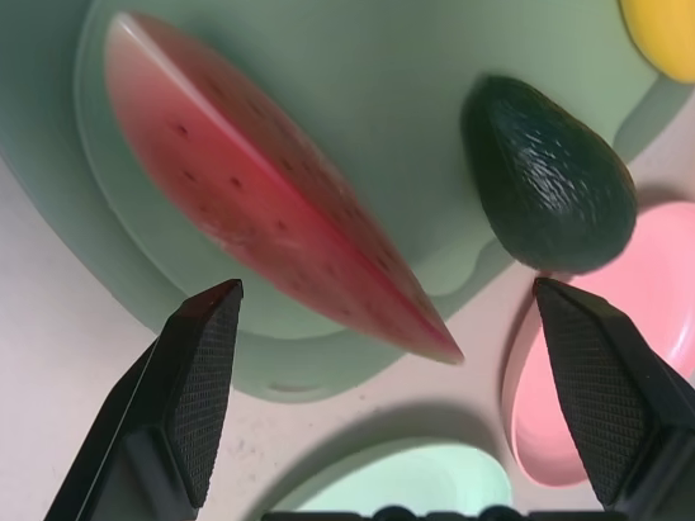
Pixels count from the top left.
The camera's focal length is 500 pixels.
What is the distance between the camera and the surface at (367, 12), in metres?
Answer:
0.168
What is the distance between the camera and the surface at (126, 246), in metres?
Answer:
0.163
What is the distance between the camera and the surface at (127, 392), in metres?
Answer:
0.086
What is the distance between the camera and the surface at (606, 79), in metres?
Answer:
0.232
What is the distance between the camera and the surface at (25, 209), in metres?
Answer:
0.146
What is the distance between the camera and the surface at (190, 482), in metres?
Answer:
0.089
